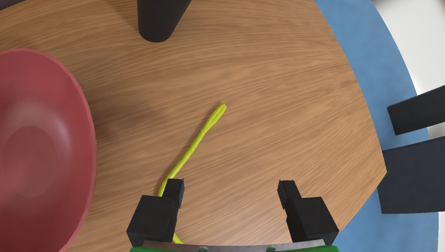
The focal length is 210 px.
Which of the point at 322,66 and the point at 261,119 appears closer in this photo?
the point at 261,119

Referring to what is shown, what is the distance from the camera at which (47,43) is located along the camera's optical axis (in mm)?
191

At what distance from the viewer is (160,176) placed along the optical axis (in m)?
0.218

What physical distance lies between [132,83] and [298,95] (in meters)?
0.254

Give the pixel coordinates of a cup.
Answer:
(159, 18)

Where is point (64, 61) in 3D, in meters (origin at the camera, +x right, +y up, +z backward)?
(-0.191, 0.078, -0.198)

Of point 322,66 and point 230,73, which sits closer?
point 230,73

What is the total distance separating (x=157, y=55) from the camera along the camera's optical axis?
250mm

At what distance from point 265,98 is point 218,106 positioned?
0.263 feet

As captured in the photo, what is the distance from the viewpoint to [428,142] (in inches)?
38.52

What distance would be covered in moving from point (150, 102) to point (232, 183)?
0.136m

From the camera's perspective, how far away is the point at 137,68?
0.772 feet

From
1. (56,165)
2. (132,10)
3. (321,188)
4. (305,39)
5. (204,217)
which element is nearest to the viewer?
(56,165)

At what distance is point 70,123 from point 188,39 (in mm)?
185

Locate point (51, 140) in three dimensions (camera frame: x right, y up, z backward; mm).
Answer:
(-180, -15, -173)

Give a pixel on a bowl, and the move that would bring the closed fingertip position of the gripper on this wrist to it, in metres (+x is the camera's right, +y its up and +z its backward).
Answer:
(43,153), offset (-0.196, 0.017, -0.007)

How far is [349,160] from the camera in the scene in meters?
0.354

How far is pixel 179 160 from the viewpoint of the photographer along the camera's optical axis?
9.08 inches

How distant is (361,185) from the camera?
1.176 feet
